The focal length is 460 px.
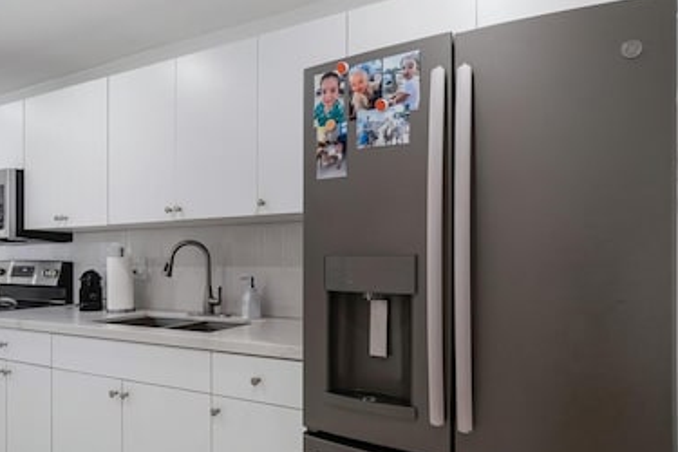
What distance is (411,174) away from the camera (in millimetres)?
1140

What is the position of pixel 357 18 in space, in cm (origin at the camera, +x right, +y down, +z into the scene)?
(6, -78, 181)

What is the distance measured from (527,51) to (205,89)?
1.49 m

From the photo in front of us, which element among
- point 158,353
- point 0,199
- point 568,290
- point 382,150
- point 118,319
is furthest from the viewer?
point 0,199

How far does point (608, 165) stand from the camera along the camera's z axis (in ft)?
3.25

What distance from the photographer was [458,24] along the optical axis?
1640 millimetres

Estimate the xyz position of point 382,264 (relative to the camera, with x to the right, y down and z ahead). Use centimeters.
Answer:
(10, 10, 114)

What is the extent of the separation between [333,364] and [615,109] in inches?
34.3

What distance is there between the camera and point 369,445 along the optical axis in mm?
1170

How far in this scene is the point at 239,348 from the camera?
5.11ft

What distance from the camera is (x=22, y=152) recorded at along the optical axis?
269 centimetres

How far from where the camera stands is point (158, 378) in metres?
1.71

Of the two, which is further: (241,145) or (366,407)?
(241,145)

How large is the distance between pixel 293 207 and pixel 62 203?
5.01 feet

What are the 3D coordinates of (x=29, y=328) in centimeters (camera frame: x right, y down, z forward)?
(-147, 49, 206)

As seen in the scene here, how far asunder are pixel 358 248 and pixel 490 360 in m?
0.41

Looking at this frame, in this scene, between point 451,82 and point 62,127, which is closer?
point 451,82

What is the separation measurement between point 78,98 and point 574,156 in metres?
2.50

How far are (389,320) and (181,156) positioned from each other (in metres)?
1.44

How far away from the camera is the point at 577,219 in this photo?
39.4 inches

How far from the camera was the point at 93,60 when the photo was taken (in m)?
2.93

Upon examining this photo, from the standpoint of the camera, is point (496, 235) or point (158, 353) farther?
point (158, 353)

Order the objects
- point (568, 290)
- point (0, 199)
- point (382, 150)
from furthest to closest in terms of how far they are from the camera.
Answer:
point (0, 199), point (382, 150), point (568, 290)
